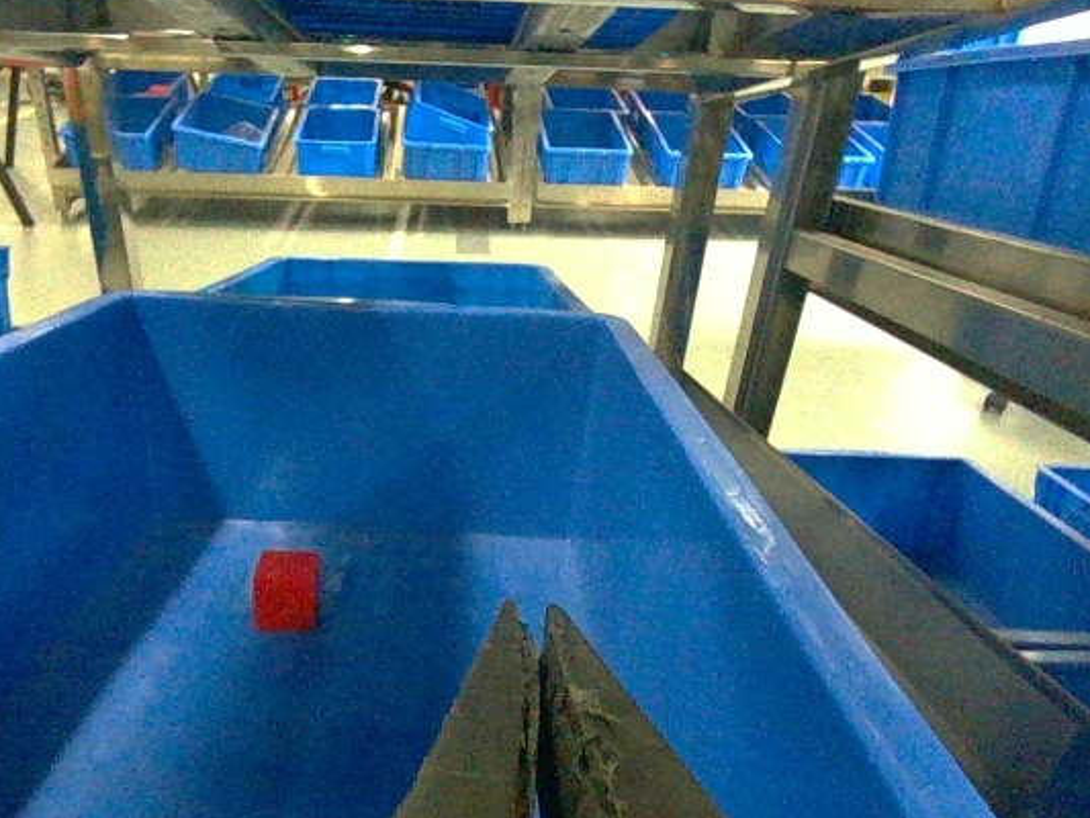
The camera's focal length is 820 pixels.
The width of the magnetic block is 39 mm.
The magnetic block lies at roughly 471 mm from the camera.
